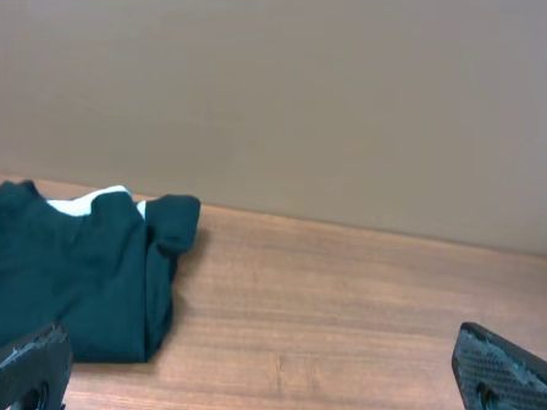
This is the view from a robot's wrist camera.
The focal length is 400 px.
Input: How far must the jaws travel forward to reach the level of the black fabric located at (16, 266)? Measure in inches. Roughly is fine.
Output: 10
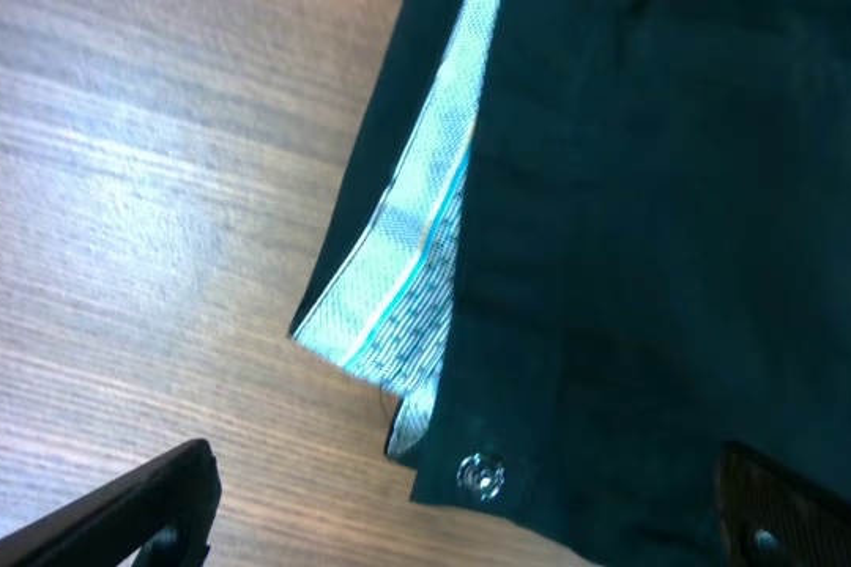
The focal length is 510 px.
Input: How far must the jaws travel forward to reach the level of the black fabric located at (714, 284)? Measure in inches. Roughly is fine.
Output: 5
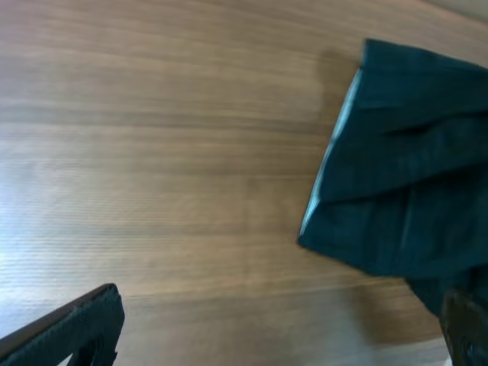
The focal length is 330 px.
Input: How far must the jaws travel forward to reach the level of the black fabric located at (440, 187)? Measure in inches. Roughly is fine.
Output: 8
